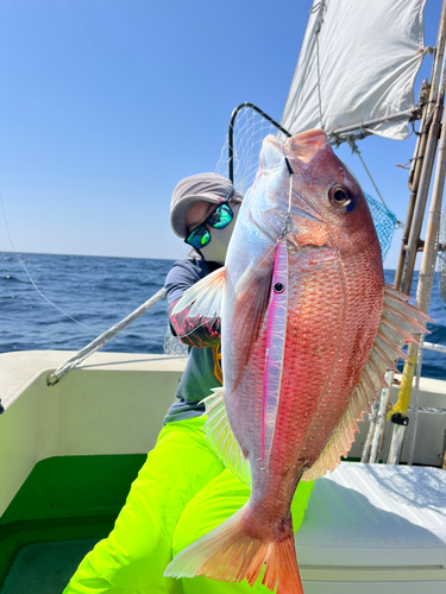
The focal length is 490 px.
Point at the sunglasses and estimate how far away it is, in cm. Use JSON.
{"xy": [214, 222], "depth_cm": 122.5}
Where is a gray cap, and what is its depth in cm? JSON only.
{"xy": [198, 193], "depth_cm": 125.1}
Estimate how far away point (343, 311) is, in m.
0.796
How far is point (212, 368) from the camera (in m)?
1.389
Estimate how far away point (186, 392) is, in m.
1.424
